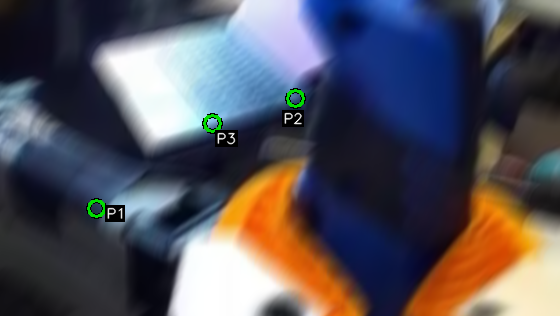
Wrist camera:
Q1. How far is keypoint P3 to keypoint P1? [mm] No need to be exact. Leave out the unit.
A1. 466

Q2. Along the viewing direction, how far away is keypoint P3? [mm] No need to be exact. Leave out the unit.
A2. 873

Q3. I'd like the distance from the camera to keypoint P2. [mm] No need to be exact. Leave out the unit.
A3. 903

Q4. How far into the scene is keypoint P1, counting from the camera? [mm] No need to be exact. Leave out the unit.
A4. 414

